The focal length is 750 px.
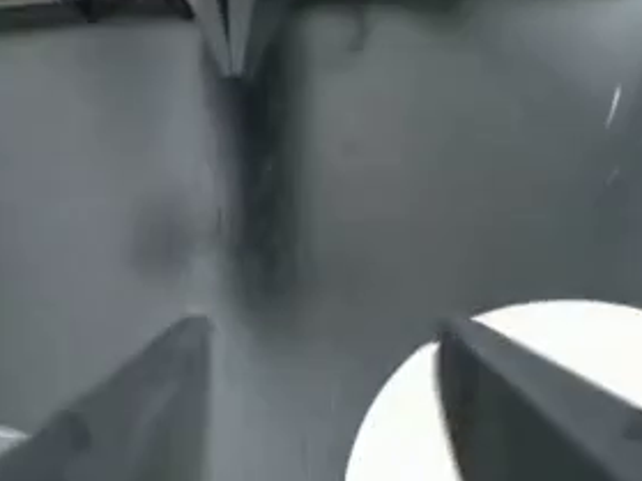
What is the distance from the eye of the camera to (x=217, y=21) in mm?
313

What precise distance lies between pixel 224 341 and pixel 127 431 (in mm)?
327

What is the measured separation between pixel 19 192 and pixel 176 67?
140mm

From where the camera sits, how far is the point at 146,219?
43.8 centimetres

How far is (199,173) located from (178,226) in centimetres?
4.1

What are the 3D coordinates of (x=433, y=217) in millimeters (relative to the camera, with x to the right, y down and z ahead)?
(64, -14, 439)

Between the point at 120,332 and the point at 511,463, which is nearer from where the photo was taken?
the point at 511,463

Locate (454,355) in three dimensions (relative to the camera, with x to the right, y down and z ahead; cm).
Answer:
(1.7, 1.5, 10.0)

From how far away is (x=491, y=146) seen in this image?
0.471 meters

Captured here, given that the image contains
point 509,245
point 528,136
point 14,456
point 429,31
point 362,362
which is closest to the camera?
point 14,456

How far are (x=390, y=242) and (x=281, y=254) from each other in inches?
2.44

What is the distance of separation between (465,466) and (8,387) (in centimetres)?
33.5

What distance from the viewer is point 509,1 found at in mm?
551

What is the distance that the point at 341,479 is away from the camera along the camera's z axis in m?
0.352

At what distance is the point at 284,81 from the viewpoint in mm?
505

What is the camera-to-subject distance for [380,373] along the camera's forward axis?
1.257ft

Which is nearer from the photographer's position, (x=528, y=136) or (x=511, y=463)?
(x=511, y=463)

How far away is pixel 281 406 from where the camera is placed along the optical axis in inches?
14.66

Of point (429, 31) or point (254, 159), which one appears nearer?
point (254, 159)

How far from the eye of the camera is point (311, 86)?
19.76 inches

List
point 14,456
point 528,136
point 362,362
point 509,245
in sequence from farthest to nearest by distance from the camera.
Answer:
point 528,136 > point 509,245 > point 362,362 > point 14,456

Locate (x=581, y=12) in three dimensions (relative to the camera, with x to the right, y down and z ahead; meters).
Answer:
(0.184, -0.163, 0.543)

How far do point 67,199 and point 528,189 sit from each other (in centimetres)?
27.7
